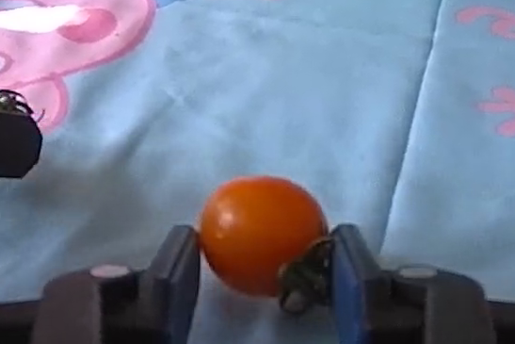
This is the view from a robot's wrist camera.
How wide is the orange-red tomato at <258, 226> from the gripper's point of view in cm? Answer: About 2.2 centimetres.
